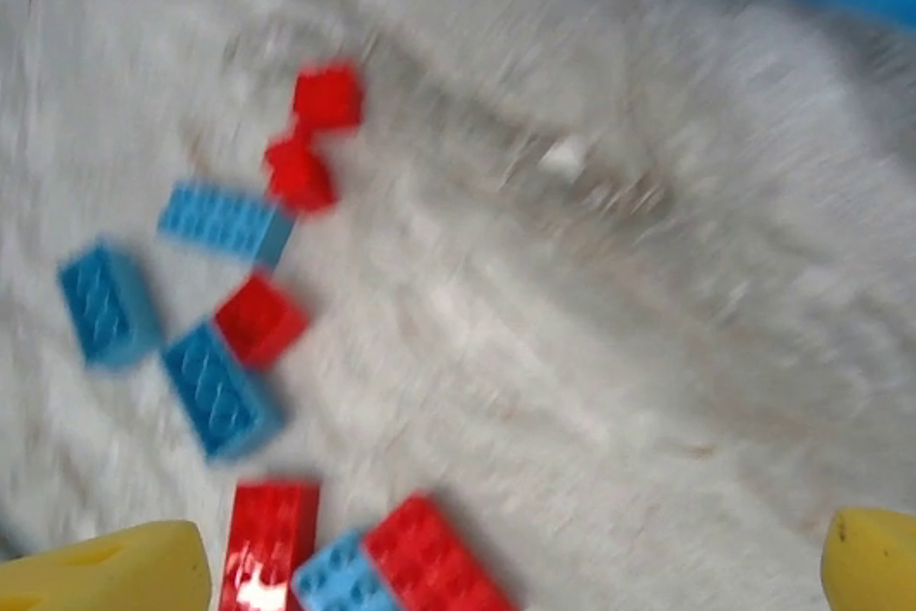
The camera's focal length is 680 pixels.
Prompt: Answer true or false: in the wrist camera view, the gripper is to the right of the small red lego at (257,320).
Response: true

Prompt: If the gripper must avoid moving toward the small red lego at (257,320), should it shift left or right in the camera image?
Response: right

